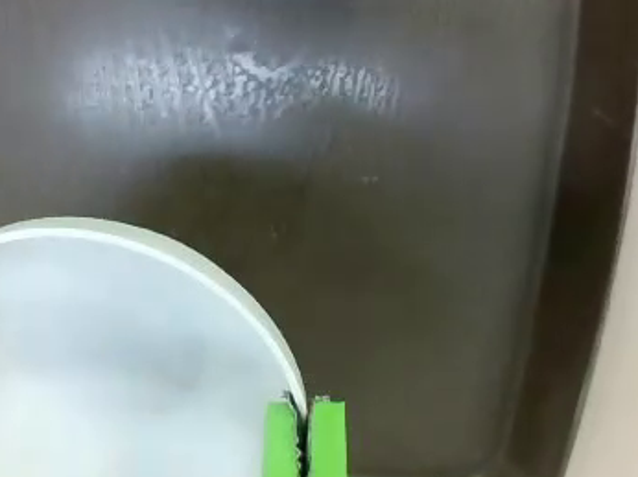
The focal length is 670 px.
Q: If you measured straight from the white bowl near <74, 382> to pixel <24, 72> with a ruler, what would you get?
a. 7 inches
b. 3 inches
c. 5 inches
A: c
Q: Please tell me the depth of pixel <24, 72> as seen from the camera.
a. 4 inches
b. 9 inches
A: b
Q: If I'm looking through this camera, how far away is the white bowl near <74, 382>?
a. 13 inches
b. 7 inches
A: b
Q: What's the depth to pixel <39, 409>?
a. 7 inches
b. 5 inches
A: a
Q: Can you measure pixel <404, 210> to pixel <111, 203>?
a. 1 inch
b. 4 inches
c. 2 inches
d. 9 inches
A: b
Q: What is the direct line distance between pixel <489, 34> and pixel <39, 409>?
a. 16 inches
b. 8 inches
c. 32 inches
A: b
